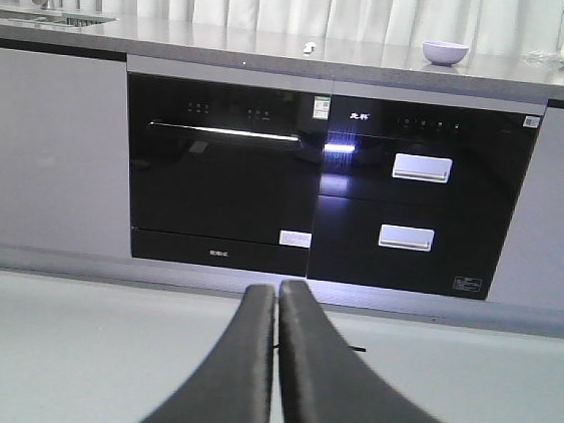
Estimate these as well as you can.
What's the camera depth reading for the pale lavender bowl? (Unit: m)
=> 1.43 m
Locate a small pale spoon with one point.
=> small pale spoon not found
